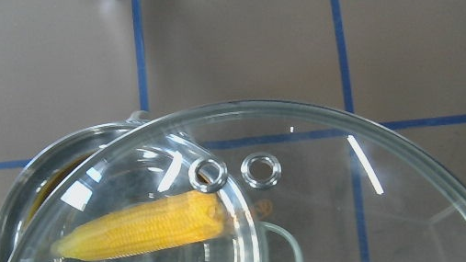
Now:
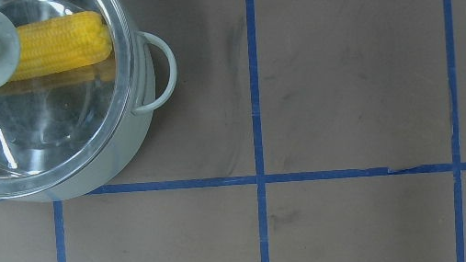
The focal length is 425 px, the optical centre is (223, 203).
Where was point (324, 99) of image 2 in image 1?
[440, 253]
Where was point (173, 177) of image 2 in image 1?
out of view
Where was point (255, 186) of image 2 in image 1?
out of view
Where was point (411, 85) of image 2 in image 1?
out of view
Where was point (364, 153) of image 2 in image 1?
out of view
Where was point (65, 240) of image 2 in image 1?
out of view
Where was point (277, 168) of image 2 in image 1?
out of view
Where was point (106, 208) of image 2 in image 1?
out of view
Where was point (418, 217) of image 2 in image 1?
out of view
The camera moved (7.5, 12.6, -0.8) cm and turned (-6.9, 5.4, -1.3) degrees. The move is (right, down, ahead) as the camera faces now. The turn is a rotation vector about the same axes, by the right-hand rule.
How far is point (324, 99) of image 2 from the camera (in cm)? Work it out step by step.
Same point in image 1: (440, 253)
Lens distortion: small
Without the rotation = (440, 253) rotated by (6.9, -5.4, 1.3) degrees = (390, 205)
Shift in y = 205 - 99 = 106 px
Pixels from centre = 205 - 203 = 2 px
Depth = (focal length * move down - pixels from centre * move ahead) / shift = (425 * 12.6 - 2 * (-0.8)) / 106 = (5355 - (-1.6)) / 106 = 5356.6 / 106 = 50.5 cm
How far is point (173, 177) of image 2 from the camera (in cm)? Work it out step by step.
Same point in image 1: out of view, so can't triangulate
Depth: about 50.6 cm
